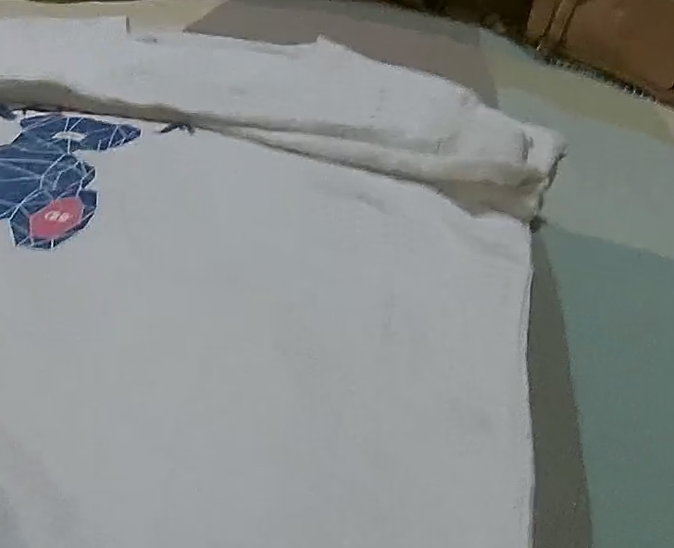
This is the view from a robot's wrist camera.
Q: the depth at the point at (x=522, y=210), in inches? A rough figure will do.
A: about 13 in
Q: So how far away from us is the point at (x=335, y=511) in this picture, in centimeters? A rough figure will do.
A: about 16 cm
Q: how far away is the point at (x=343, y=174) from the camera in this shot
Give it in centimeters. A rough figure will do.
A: about 32 cm
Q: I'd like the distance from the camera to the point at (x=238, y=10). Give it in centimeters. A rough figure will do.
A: about 60 cm
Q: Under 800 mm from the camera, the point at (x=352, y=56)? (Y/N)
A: Y
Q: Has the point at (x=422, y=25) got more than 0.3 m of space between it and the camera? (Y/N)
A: Y
